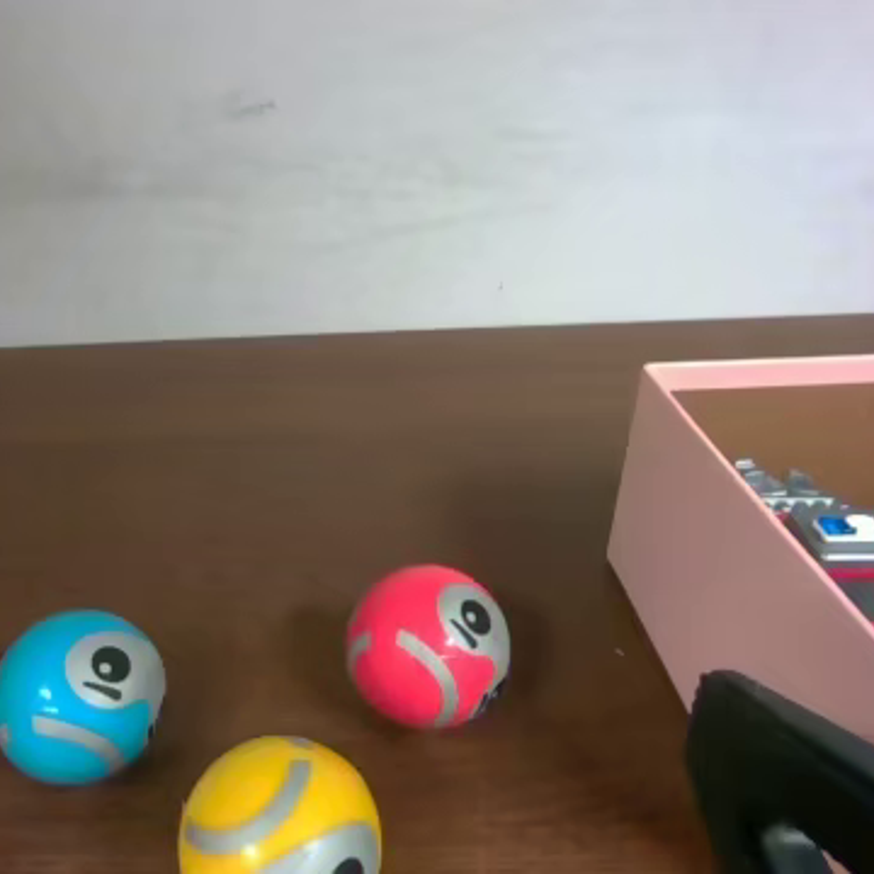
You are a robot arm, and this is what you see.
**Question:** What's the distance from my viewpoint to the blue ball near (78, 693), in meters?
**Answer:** 0.250

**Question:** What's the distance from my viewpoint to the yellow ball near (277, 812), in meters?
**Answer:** 0.209

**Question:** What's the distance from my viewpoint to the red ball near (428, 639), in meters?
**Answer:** 0.268

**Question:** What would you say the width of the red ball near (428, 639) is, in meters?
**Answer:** 0.056

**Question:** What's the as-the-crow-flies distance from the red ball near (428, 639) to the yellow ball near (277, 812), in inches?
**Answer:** 3.2

